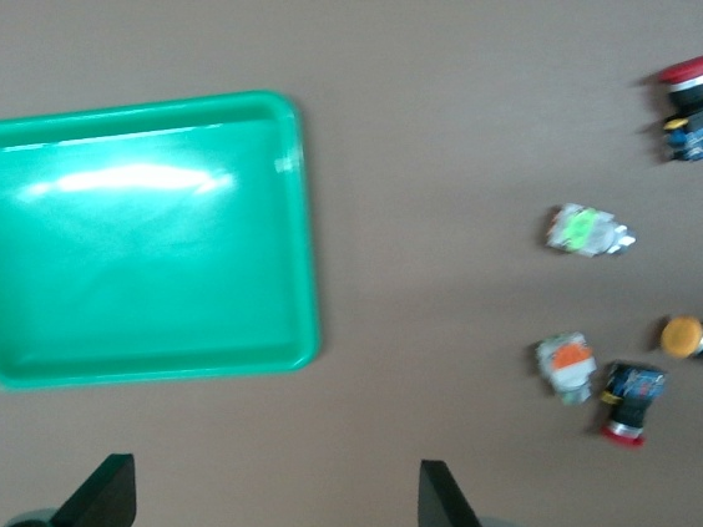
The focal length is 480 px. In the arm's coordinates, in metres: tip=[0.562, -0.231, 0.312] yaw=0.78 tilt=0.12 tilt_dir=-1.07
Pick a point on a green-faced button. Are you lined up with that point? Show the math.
Green-faced button: pixel (588, 232)
Spot straight below the gripper: (307, 308)
Gap right in the image ≈ 0.245 m
Gap up in the image ≈ 0.066 m
Image right, in the arm's axes = (cos(yaw), sin(yaw)) = (cos(0.78), sin(0.78)) = (0.711, 0.703)
Image up, in the arm's axes = (-sin(yaw), cos(yaw)) = (-0.703, 0.711)
Move = gap right * image right + gap up * image up = 0.245 * (0.711, 0.703) + 0.066 * (-0.703, 0.711) = (0.128, 0.219) m
Target = tip + move = (0.562, -0.231) + (0.128, 0.219) = (0.690, -0.012) m
Distance to move = sqrt(0.128^2 + 0.219^2) = 0.254 m
Lined up (within 0.02 m)? 0.254 >= 0.02, so no
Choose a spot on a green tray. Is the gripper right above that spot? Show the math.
Green tray: pixel (124, 237)
Spot straight below the gripper: (307, 308)
Gap right in the image ≈ -0.174 m
Gap up in the image ≈ 0.066 m
Image right, in the arm's axes = (cos(yaw), sin(yaw)) = (cos(0.78), sin(0.78)) = (0.711, 0.703)
Image up, in the arm's axes = (-sin(yaw), cos(yaw)) = (-0.703, 0.711)
Move = gap right * image right + gap up * image up = -0.174 * (0.711, 0.703) + 0.066 * (-0.703, 0.711) = (-0.170, -0.075) m
Target = tip + move = (0.562, -0.231) + (-0.170, -0.075) = (0.392, -0.306) m
Distance to move = sqrt((-0.170)^2 + (-0.075)^2) = 0.186 m
Lined up (within 0.02 m)? 0.186 >= 0.02, so no
